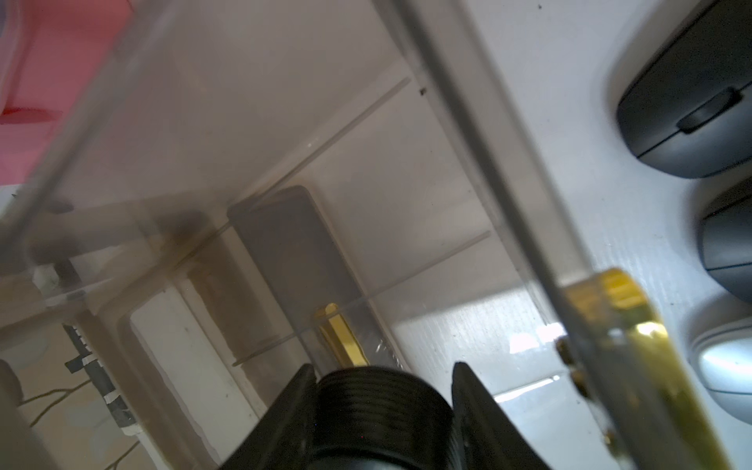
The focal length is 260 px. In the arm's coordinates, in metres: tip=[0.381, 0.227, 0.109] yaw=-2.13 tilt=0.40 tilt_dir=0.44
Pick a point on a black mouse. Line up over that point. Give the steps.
Black mouse: at (685, 106)
Going straight down, the gripper lands at: (381, 381)
Offset right in the picture ≈ 0.103 m
Offset up in the picture ≈ 0.093 m
Picture right, in the arm's axes = (cos(yaw), sin(yaw)) = (cos(-2.13), sin(-2.13)) = (-0.531, -0.848)
Picture up, in the arm's axes = (-sin(yaw), cos(yaw)) = (0.848, -0.531)
Move = offset right · picture right + offset up · picture up = 0.103 · (-0.531, -0.848) + 0.093 · (0.848, -0.531) = (0.024, -0.137) m
Goal = tip + move = (0.381, 0.227) + (0.024, -0.137) = (0.405, 0.090) m
Distance to move = √(0.024² + (-0.137)²) = 0.139 m
Lined up to begin with (within 0.02 m)? 0.139 ≥ 0.02, so no
